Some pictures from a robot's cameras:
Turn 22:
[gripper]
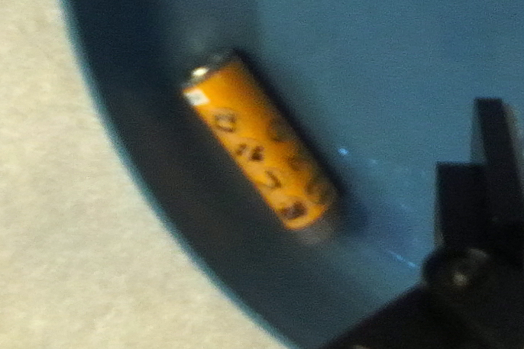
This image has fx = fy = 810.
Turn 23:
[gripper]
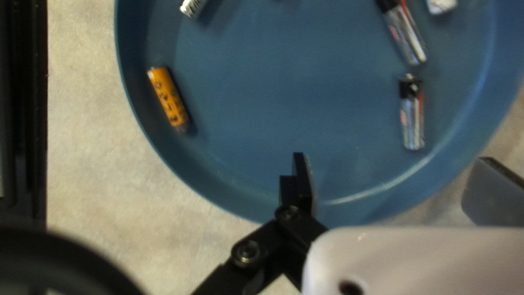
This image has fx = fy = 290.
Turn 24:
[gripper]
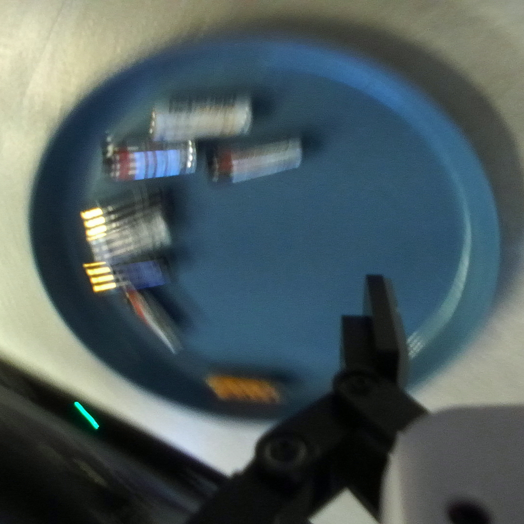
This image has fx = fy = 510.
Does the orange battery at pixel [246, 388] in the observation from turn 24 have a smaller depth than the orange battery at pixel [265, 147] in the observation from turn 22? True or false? False.
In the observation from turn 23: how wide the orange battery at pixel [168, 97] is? Approx. 0.6 in.
